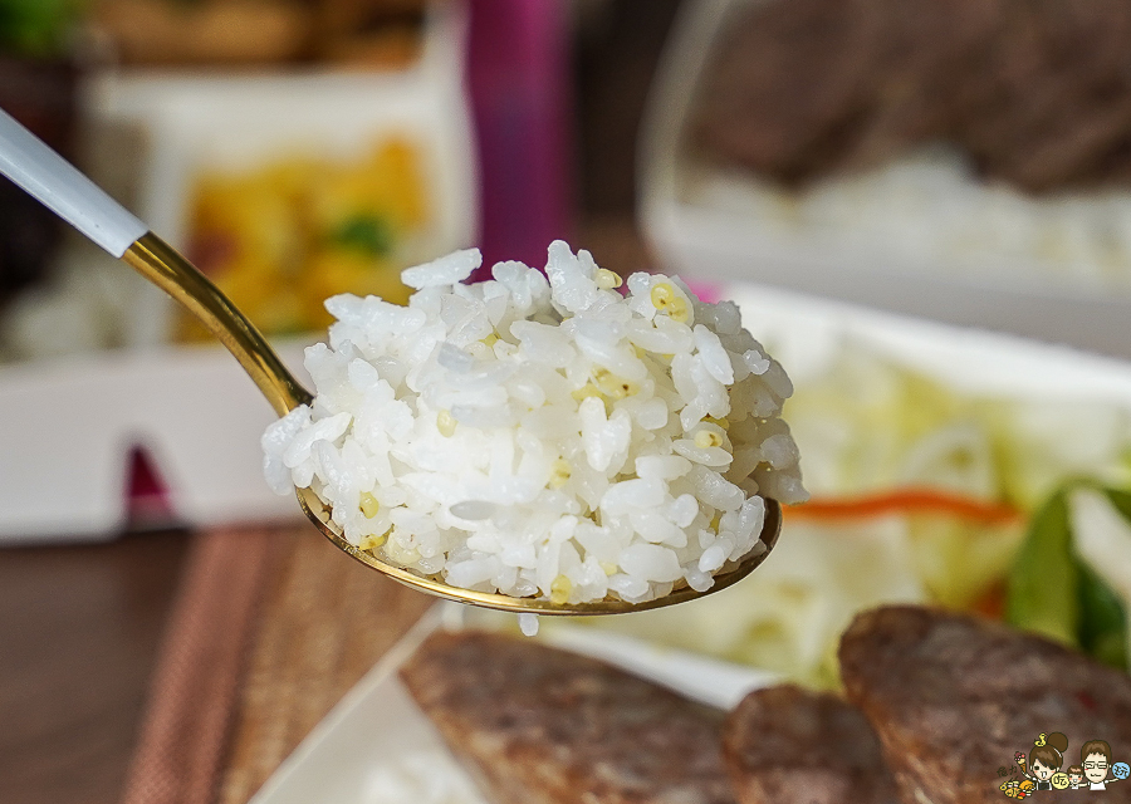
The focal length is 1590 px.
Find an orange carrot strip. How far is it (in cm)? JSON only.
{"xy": [905, 505], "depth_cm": 26.6}
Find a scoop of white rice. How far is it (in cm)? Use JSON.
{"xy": [542, 430], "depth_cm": 18.9}
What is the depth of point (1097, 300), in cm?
31.4
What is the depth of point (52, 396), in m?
0.287
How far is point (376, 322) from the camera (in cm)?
19.8
